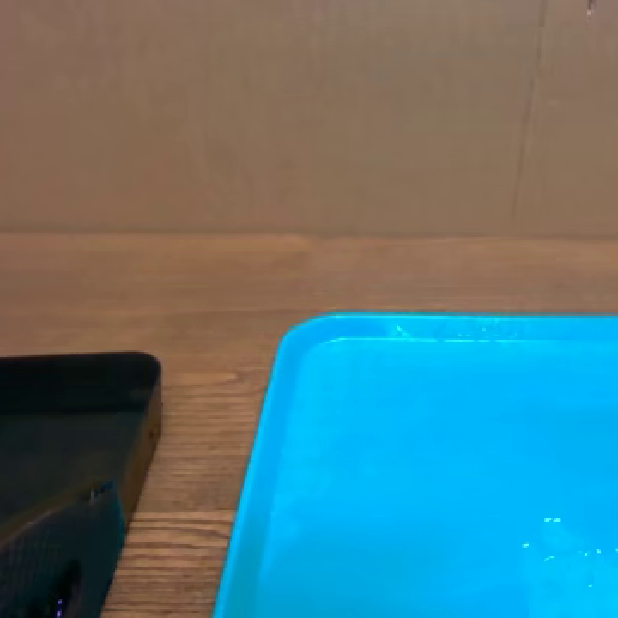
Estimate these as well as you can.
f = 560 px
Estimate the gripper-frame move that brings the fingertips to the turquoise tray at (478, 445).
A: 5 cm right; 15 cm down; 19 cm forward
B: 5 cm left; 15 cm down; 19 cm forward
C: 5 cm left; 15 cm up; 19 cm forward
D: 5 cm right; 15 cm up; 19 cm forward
A
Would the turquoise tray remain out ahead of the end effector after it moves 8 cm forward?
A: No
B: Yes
B
